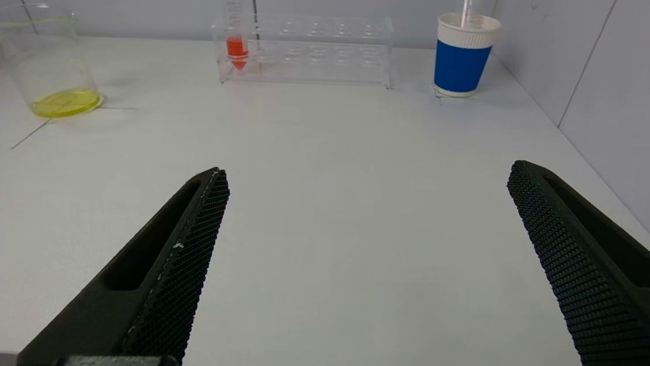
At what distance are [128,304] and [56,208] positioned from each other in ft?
1.01

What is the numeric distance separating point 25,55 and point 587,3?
1.953 ft

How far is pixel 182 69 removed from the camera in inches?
22.11

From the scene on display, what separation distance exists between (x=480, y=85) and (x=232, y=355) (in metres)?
0.49

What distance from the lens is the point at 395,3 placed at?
632 mm

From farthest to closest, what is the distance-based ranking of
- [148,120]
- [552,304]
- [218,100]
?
1. [218,100]
2. [148,120]
3. [552,304]

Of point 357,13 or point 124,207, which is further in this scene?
point 357,13

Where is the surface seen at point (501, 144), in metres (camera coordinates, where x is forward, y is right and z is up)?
(0.407, 0.196, 0.042)

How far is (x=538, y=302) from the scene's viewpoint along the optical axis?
245 millimetres

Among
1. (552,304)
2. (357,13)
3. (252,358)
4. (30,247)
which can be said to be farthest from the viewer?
(357,13)

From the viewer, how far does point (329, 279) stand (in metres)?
0.26

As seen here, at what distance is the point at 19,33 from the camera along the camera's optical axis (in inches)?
15.06

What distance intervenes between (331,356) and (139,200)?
21.6 cm

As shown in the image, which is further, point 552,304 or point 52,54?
point 52,54

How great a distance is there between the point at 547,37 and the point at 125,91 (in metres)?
0.55

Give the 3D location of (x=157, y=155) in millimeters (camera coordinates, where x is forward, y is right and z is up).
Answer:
(383, -168, 28)

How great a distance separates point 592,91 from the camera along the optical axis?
38.3 cm

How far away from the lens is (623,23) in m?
0.34

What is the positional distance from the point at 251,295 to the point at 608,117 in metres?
0.37

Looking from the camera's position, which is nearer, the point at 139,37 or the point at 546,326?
the point at 546,326

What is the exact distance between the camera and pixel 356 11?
643mm

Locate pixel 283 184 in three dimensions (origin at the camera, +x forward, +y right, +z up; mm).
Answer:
(347, -38, -2)

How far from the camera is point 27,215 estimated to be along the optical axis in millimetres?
312
